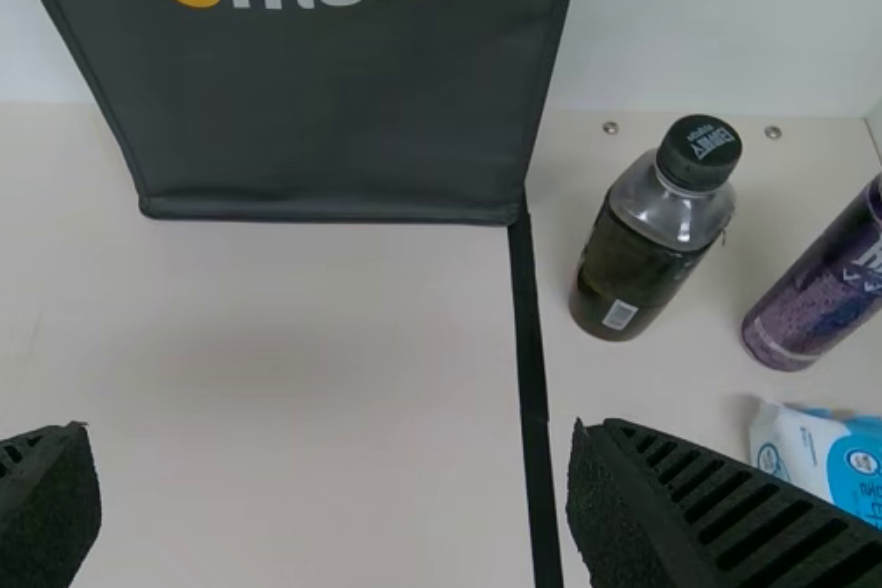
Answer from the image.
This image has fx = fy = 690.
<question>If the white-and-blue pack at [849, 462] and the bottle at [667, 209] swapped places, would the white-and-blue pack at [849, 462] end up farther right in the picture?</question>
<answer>no</answer>
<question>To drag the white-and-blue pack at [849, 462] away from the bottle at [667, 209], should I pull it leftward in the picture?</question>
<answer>no</answer>
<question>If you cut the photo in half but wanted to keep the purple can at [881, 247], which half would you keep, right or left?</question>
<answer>right</answer>
